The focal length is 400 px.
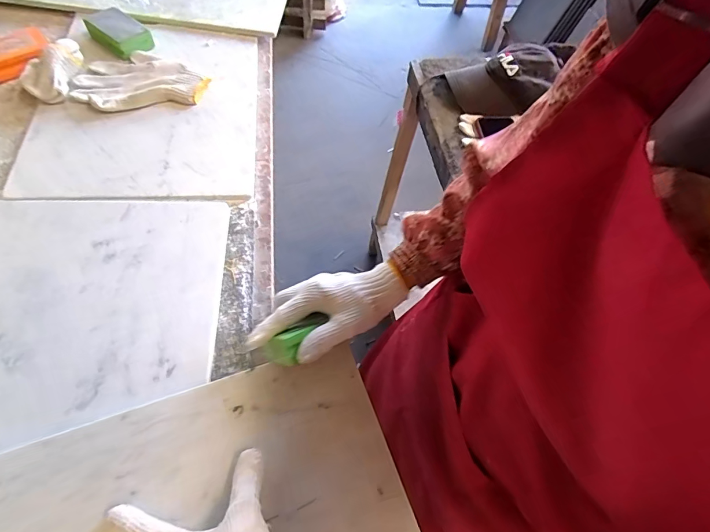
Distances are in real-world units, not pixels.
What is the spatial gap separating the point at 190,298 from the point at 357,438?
24.3 cm

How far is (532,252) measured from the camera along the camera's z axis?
0.749 ft

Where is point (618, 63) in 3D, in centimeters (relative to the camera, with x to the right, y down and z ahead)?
(11.3, -8.7, 17.3)

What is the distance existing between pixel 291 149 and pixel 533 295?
5.468 ft

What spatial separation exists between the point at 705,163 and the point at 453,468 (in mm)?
350

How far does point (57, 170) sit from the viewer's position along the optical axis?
529 mm

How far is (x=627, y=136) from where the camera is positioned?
0.18 metres

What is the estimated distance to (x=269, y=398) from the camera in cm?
40.3

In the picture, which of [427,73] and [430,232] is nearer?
[430,232]

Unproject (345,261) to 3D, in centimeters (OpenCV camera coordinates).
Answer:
(-3.5, -1.7, 150.5)

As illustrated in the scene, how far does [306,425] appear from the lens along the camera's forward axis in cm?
39.3

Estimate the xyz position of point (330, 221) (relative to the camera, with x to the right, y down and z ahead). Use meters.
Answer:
(-0.096, -0.172, 1.566)

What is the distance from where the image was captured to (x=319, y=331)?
0.39 m

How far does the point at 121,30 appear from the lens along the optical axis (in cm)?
64.9

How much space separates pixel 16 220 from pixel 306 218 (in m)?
1.08

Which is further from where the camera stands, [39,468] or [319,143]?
[319,143]

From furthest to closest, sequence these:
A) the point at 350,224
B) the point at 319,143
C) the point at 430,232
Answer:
the point at 319,143, the point at 350,224, the point at 430,232

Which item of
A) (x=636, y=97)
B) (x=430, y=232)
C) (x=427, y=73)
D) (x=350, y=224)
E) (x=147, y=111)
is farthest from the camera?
(x=350, y=224)

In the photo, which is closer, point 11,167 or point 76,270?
point 76,270

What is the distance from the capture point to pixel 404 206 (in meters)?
2.01

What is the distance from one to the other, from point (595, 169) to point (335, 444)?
321mm

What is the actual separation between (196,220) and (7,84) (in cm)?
41.3

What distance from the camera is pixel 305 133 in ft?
6.16
